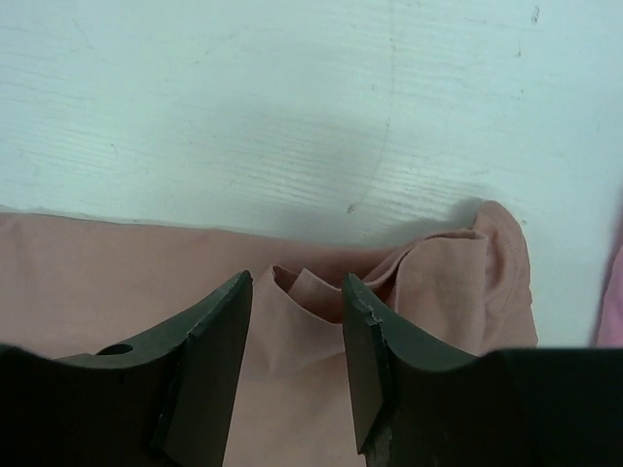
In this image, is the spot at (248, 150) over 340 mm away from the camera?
no
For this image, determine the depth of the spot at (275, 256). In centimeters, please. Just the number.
21.0
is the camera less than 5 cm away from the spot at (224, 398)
no
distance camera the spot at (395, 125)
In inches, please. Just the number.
7.8
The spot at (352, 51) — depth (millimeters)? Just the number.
194
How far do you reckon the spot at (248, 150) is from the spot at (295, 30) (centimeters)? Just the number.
6.5
